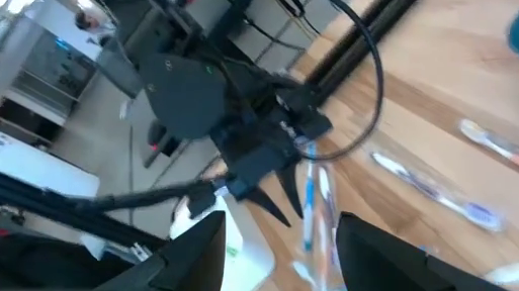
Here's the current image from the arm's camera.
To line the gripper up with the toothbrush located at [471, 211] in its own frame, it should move 22.1 centimeters right and 10.5 centimeters down.
